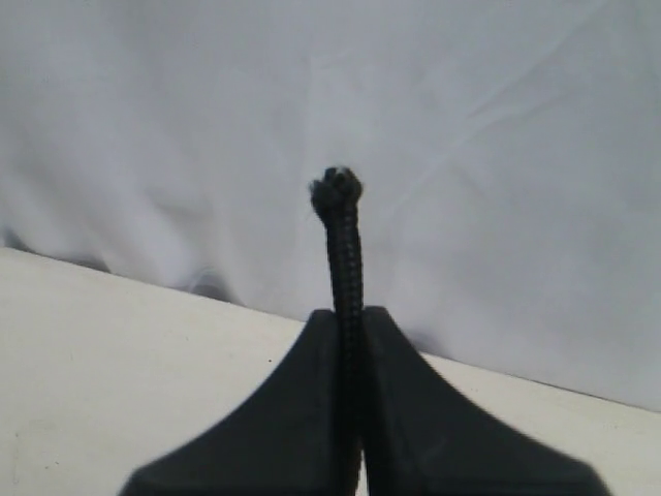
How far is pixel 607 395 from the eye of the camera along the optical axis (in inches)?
15.50

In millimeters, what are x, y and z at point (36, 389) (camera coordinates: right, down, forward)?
(-233, 128, 410)

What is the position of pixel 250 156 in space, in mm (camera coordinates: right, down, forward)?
(-50, -46, 323)

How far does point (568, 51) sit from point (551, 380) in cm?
27.7

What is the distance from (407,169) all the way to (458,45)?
0.267 feet

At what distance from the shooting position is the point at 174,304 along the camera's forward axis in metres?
0.461

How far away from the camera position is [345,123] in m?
0.281

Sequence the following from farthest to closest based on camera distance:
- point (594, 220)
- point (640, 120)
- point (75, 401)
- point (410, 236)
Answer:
1. point (75, 401)
2. point (410, 236)
3. point (594, 220)
4. point (640, 120)

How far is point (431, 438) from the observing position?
67 mm

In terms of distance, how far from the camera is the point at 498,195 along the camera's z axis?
28.7 centimetres

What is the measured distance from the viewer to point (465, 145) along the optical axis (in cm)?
26.9

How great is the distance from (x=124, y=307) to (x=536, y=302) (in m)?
0.345

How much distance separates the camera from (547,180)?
0.882ft

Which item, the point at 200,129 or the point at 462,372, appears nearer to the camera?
the point at 200,129

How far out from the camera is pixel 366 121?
276 millimetres

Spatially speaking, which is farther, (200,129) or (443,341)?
(443,341)

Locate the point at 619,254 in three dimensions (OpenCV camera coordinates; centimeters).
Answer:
(16.4, 1.5, 29.1)

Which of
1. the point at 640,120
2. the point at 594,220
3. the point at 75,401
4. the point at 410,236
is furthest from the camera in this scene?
the point at 75,401

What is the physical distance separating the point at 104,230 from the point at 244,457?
426mm

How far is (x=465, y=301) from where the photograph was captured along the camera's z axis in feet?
1.208

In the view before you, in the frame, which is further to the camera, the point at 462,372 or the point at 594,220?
the point at 462,372

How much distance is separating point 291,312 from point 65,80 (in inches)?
9.79

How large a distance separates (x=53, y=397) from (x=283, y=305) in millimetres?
193
